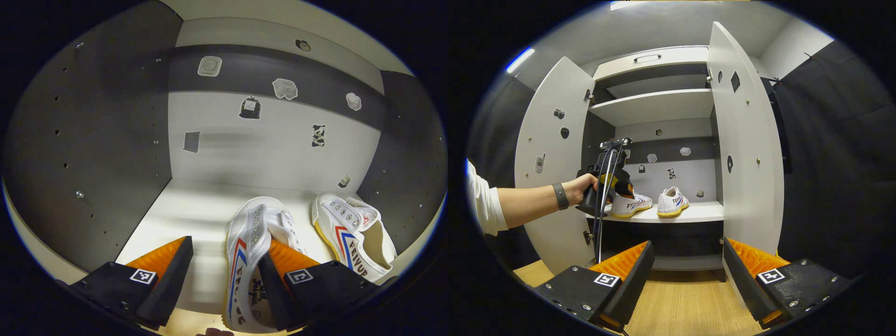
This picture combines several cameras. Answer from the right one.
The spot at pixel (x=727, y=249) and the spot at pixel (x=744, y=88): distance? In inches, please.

roughly 9.8 in

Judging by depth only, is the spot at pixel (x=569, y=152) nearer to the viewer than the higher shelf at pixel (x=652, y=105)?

Yes

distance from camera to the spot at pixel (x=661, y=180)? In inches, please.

27.7 in or so.

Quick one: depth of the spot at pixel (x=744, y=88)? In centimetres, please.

It's about 18.2 cm away.

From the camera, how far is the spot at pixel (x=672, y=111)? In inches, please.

I'd say 23.2 in.

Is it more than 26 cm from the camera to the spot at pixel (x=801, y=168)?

Yes

